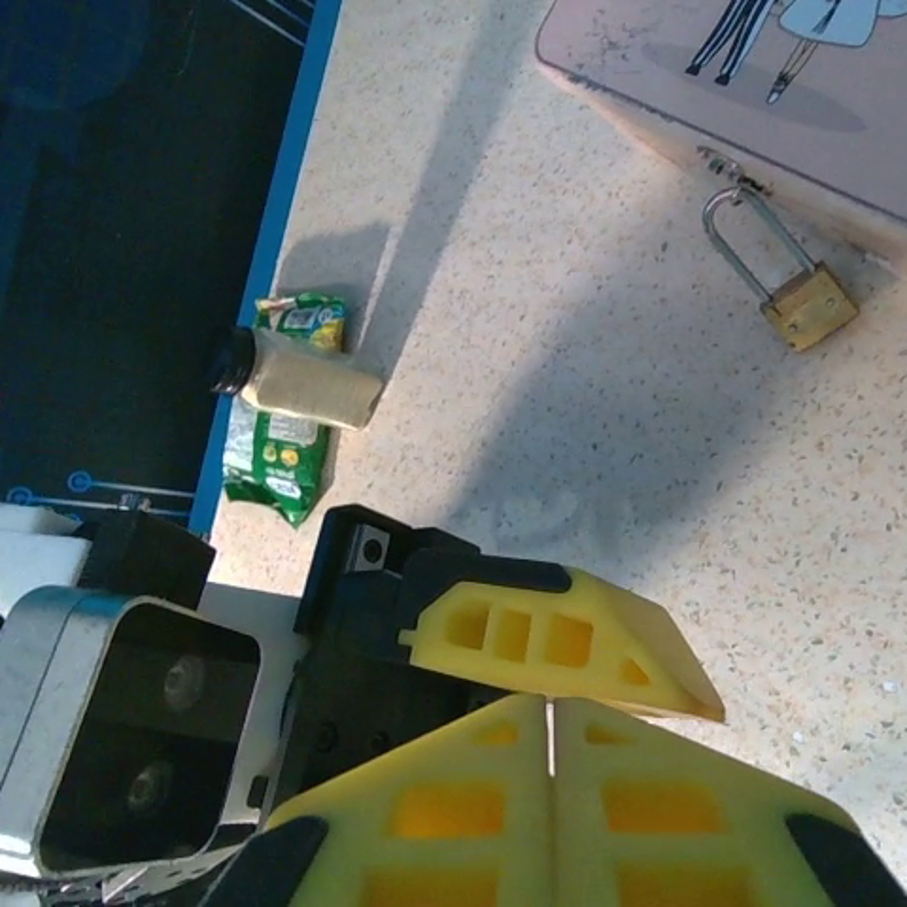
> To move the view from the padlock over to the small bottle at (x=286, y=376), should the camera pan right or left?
Left.
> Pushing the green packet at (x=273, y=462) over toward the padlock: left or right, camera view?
Right.
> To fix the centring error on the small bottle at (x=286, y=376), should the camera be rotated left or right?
Left.
